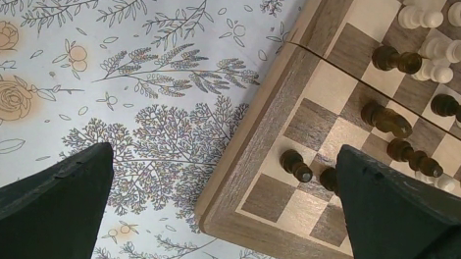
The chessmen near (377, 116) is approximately 0.015 m in width.
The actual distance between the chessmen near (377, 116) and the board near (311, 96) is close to 0.046 m.
